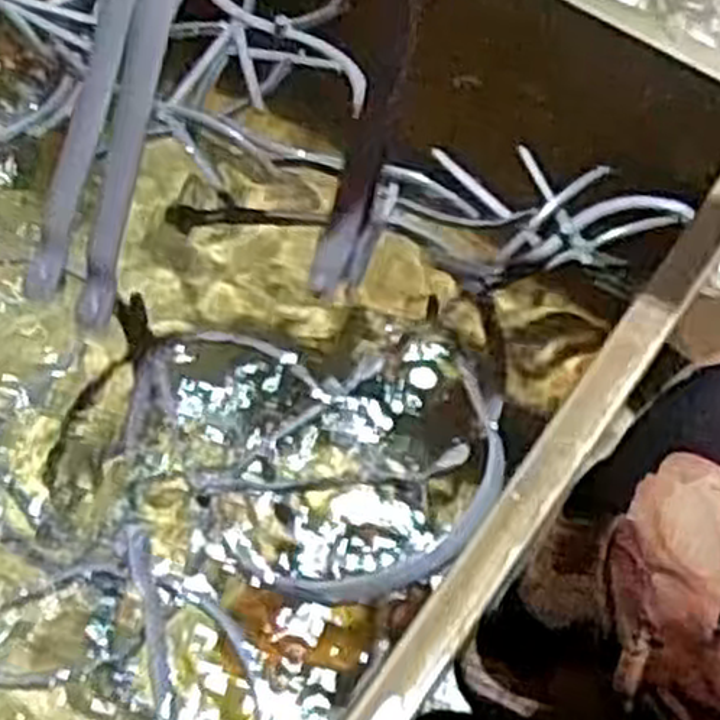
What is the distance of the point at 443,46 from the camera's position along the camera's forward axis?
2.300 ft

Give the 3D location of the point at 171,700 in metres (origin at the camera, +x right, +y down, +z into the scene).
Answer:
(-0.090, 0.162, 0.524)

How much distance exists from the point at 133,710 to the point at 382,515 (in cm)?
15.6

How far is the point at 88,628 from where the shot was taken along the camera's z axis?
53.3 centimetres

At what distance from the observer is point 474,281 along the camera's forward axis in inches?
25.66

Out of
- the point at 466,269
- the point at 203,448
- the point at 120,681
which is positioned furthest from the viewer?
the point at 466,269

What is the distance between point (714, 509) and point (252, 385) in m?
0.34

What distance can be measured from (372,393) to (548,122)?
22.5 cm

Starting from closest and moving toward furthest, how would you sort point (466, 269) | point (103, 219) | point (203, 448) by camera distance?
point (103, 219), point (203, 448), point (466, 269)

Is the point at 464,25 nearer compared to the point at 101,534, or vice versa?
the point at 101,534

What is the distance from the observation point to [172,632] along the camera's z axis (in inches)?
21.15

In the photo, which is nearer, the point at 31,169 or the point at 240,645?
the point at 240,645

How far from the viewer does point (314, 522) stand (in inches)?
22.47

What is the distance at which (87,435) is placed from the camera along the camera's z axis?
57.6 centimetres

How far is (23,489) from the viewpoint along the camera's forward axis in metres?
0.57

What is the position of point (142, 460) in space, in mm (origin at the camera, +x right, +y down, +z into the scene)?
(-114, 53, 573)

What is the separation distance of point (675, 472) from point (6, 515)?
0.37 m

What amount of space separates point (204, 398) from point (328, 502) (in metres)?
0.09

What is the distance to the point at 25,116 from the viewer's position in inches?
26.54

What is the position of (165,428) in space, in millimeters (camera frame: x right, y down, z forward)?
(-104, 37, 584)

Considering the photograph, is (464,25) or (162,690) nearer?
(162,690)

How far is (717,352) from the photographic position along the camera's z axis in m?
0.70

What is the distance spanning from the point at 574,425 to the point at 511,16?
0.929ft
